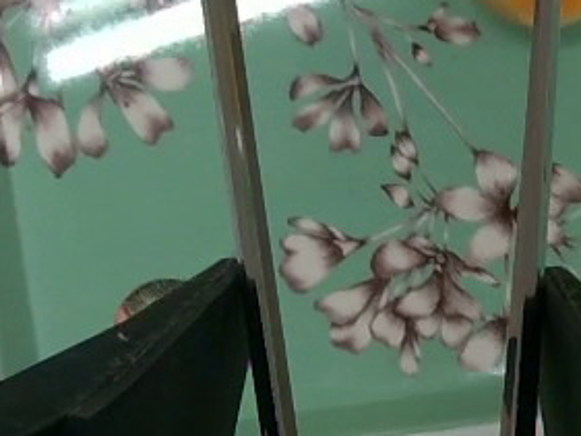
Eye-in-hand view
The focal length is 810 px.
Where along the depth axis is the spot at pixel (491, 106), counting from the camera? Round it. Approximately 33 centimetres
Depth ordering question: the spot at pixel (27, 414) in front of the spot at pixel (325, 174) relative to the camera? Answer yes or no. Yes
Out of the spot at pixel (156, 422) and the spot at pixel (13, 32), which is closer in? The spot at pixel (156, 422)
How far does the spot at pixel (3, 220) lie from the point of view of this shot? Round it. Approximately 37 centimetres
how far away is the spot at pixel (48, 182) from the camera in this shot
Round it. Approximately 37 centimetres
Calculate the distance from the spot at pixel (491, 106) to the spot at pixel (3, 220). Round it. Approximately 22 centimetres
